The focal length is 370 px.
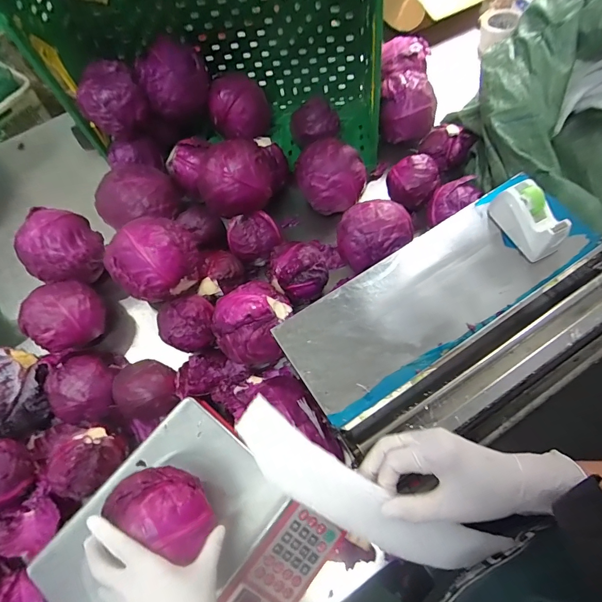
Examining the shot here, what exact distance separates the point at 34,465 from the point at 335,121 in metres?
0.876

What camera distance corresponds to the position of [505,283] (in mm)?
521

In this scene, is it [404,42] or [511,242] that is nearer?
[511,242]

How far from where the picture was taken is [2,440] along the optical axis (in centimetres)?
61.2

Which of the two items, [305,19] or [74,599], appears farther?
[305,19]

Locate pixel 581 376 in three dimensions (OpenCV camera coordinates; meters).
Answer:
(0.425, 0.115, 0.521)

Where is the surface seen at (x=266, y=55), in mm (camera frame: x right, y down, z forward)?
(-69, -535, 881)

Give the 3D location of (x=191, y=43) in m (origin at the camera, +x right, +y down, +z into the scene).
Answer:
(-0.222, -0.531, 0.851)

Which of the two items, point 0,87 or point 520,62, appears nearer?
point 520,62

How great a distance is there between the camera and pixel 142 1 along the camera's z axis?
0.806m

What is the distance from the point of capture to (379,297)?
0.544m

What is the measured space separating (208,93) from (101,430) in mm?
679

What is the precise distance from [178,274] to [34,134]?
2.412ft

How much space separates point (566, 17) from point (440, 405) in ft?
2.299

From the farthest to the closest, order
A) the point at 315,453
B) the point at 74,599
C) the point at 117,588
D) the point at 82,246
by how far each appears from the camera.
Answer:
the point at 82,246 → the point at 74,599 → the point at 117,588 → the point at 315,453

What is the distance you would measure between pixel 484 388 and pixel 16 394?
70.3 centimetres

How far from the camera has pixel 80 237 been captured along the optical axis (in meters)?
0.751

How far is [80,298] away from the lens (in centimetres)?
69.8

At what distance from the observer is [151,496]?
1.325 ft

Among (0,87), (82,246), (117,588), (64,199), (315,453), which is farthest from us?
(0,87)

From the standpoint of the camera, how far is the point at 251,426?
1.081 ft

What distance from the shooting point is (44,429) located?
26.28 inches

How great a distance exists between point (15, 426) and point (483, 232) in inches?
31.61
